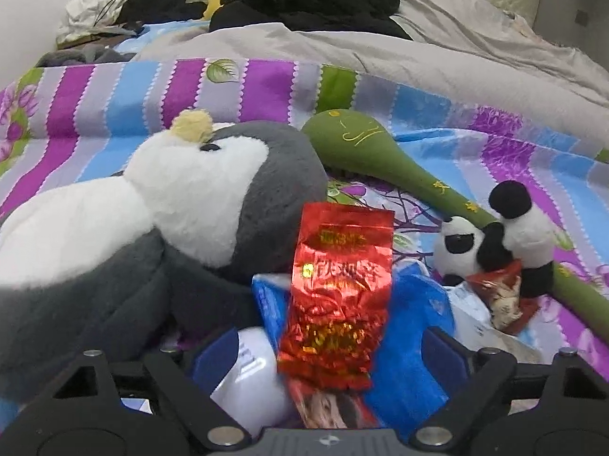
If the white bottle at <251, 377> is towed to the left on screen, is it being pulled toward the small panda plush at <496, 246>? no
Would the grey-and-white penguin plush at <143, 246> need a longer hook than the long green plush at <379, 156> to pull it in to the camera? no
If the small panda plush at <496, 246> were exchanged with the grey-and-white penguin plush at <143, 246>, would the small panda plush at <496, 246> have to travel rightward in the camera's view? no
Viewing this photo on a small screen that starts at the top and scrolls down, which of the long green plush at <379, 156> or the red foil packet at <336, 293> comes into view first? the long green plush
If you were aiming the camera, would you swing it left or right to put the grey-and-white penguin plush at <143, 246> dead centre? left
